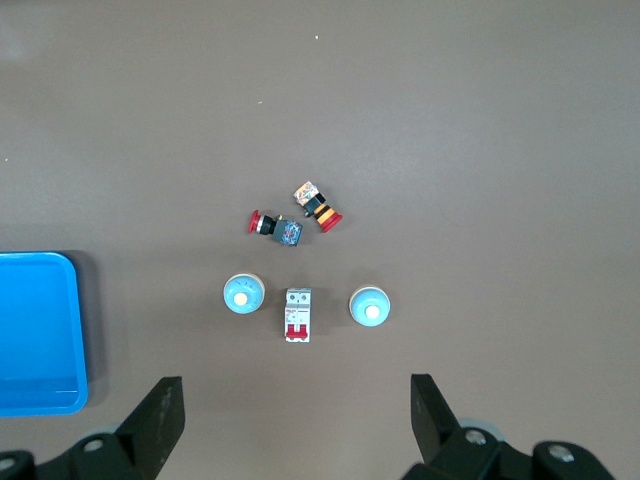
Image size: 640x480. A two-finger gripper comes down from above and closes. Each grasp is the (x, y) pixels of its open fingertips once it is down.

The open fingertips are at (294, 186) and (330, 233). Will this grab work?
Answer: Yes

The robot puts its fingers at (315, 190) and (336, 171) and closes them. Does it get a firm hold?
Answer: No

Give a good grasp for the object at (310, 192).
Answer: [[304, 218], [330, 194]]

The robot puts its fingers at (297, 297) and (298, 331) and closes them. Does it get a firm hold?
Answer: No

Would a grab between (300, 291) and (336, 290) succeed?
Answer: No

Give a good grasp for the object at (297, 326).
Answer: [[280, 314], [316, 314]]

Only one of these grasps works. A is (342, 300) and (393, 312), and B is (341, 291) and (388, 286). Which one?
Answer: A

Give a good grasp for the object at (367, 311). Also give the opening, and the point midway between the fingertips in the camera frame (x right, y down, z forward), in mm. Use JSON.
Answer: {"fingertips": [[345, 313], [392, 294]], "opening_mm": 80, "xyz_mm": [74, 99, 610]}

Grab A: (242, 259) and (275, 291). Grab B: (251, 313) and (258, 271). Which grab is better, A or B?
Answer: B

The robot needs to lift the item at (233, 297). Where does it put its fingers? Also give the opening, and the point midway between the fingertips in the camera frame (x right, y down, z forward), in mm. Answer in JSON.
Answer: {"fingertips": [[225, 275], [266, 306]], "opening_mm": 81, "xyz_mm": [-120, 78, 607]}

